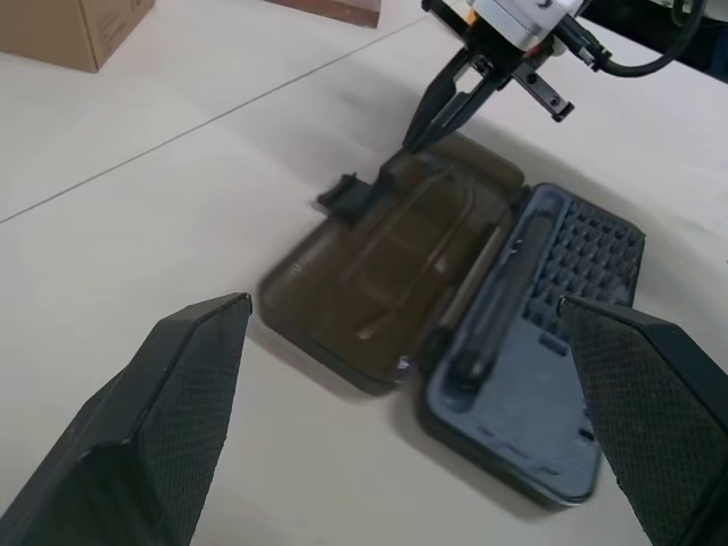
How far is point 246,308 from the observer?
0.101 m

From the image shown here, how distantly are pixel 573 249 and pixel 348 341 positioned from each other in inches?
6.28

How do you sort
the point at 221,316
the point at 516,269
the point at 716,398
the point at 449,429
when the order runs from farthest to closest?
the point at 516,269
the point at 449,429
the point at 221,316
the point at 716,398

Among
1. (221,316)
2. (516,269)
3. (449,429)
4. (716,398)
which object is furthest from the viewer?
(516,269)

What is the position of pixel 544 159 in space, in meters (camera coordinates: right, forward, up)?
(0.142, 0.353, 0.092)

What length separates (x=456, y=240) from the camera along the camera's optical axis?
0.269m

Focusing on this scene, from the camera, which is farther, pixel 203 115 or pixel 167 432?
pixel 203 115

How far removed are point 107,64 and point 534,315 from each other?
0.347 m

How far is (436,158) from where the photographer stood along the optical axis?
31.6cm

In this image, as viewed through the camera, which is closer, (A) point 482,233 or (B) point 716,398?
(B) point 716,398

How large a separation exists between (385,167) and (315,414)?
17.3 centimetres

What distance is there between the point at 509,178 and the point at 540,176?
3.4 centimetres

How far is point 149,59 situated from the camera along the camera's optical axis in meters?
0.342

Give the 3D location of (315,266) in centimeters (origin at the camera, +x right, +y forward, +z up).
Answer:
(-2.5, 23.4, 0.4)

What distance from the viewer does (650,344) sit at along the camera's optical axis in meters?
0.072

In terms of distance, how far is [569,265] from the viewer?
0.267m

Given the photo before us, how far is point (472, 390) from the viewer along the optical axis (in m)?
0.199

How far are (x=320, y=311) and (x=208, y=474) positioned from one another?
14.1 cm

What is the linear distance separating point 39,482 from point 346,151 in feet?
0.924

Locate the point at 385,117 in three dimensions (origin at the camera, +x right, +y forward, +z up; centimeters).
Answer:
(1.6, 34.7, 12.2)

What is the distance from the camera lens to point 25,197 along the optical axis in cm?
23.8

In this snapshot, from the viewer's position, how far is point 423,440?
7.62 inches

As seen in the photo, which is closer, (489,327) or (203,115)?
(489,327)
